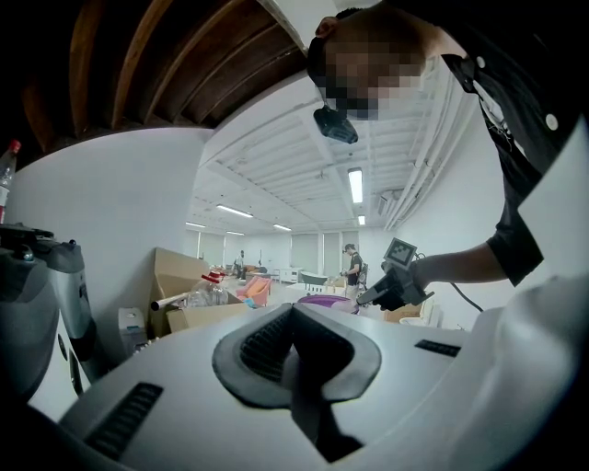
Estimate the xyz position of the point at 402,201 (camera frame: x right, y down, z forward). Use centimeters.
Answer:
(219.6, -66.2, 227.9)

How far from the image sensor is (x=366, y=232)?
415.0 cm

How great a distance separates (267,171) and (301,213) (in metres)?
2.035

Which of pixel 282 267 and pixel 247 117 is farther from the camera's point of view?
pixel 282 267

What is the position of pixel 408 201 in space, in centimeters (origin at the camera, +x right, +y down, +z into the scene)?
(230.8, -66.3, 223.8)

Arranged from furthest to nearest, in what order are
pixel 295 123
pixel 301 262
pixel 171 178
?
pixel 301 262 > pixel 295 123 > pixel 171 178

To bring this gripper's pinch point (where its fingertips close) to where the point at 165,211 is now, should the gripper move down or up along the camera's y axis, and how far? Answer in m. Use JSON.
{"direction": "up", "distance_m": 0.267}

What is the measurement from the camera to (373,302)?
29.7 cm

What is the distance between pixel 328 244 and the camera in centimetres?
460.3

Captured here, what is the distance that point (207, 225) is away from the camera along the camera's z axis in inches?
169.59

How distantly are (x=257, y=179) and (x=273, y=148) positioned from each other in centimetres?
94.3

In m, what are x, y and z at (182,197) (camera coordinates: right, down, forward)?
(-1.050, -0.367, 1.114)

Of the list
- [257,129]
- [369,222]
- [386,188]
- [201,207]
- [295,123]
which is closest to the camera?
[257,129]

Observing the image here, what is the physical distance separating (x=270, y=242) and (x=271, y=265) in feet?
2.774

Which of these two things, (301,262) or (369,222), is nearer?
(369,222)

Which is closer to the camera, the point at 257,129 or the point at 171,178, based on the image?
the point at 171,178

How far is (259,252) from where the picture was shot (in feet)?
16.449

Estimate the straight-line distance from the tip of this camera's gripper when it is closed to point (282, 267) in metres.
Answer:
4.874

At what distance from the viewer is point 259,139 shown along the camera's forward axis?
62.48 inches

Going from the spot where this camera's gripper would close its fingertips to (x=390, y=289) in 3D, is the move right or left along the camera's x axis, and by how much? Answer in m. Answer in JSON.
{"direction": "right", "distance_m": 0.222}

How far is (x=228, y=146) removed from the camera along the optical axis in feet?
4.574

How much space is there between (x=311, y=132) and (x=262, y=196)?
1.972 metres

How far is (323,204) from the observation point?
3.627m

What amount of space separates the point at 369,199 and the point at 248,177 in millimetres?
2662

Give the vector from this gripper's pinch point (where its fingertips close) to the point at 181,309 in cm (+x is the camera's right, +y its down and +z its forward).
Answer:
(-51.9, 29.4, 39.0)

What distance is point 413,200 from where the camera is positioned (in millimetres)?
2368

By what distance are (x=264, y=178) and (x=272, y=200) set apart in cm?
80.8
